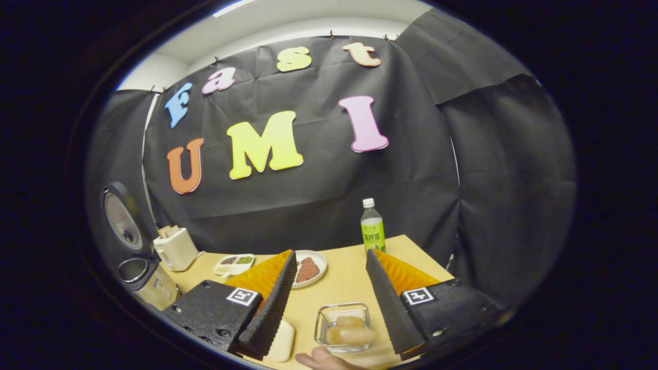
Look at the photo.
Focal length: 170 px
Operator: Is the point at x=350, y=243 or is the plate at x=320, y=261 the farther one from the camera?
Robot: The point at x=350, y=243.
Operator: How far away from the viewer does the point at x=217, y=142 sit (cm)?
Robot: Around 66.2 centimeters.
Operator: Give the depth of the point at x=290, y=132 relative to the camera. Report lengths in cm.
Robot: Around 70.0 centimeters.
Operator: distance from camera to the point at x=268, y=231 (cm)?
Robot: Around 69.3 centimeters.
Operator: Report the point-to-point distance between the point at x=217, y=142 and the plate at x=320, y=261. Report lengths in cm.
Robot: Around 78.3 centimeters.
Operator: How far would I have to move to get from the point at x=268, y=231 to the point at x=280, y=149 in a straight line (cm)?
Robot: Around 42.9 centimeters.
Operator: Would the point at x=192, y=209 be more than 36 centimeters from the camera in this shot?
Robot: Yes.
